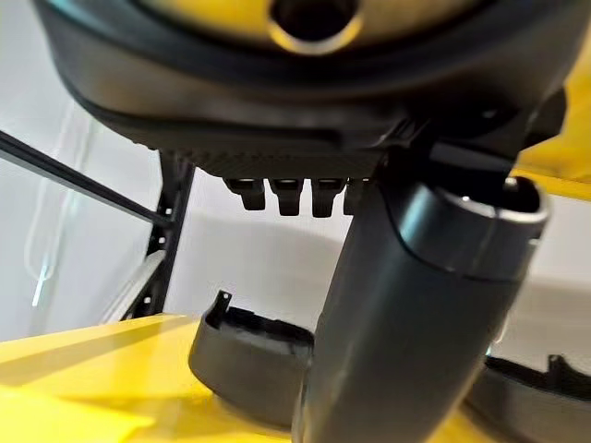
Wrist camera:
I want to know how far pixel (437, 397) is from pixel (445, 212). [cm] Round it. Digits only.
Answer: 4
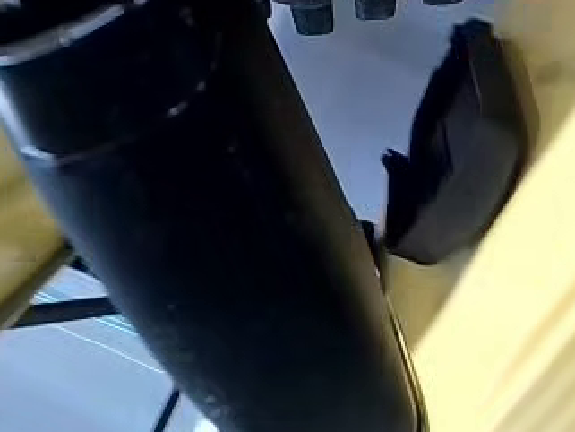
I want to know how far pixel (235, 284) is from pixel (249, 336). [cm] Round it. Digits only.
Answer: 1
